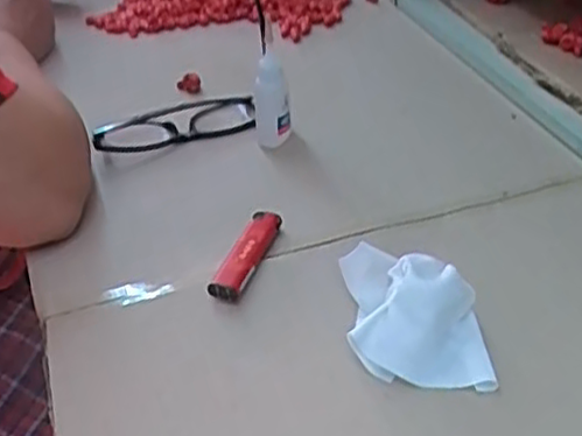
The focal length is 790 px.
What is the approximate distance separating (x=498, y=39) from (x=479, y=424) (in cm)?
38.2

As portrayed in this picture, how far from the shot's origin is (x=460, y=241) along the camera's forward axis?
485 millimetres

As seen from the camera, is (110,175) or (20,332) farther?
(20,332)

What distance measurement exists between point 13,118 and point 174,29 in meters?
0.325

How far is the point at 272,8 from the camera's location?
747 mm

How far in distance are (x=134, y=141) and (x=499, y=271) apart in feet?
0.895

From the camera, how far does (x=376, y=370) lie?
39.4cm

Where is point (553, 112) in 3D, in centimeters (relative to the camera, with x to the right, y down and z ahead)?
(18.8, -7.6, 57.4)

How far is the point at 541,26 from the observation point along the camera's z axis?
65.7cm

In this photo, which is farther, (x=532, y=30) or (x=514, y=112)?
(x=532, y=30)

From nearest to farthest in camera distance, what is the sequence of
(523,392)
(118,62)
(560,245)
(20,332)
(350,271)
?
(523,392) → (350,271) → (560,245) → (20,332) → (118,62)

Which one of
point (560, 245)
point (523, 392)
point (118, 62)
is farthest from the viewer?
point (118, 62)

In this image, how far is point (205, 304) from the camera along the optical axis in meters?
0.442

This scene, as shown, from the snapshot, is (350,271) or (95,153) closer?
(350,271)

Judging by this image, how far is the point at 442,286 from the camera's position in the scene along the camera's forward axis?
0.401 metres

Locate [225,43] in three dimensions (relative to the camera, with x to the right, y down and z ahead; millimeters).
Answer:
(-58, -154, 701)

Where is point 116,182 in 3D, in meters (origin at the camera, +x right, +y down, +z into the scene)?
(-0.121, -0.025, 0.546)

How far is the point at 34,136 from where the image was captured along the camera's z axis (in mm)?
465

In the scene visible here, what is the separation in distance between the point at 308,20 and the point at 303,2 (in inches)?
1.05

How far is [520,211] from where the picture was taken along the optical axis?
1.651ft

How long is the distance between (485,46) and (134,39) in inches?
12.44

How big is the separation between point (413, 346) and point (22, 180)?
0.841 ft

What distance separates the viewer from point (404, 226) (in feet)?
1.621
